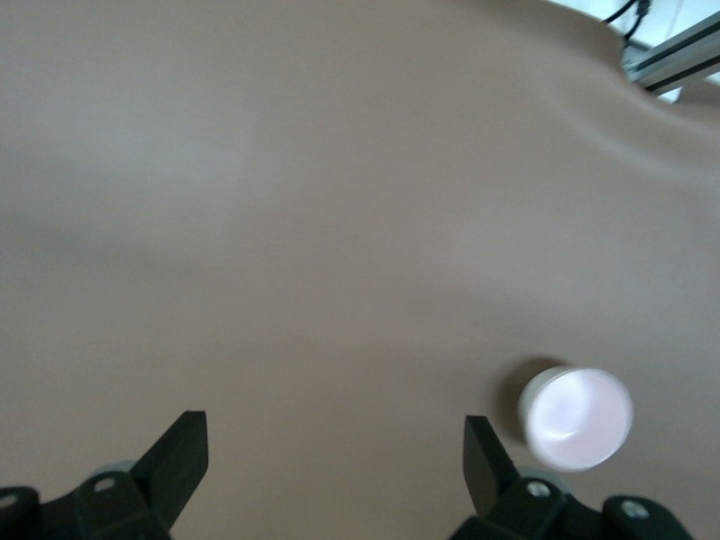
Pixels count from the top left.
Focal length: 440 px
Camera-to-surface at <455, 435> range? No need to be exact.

54 centimetres

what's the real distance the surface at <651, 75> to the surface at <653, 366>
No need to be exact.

34 centimetres

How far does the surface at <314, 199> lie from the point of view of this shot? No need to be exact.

50 centimetres

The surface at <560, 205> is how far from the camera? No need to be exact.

52 centimetres

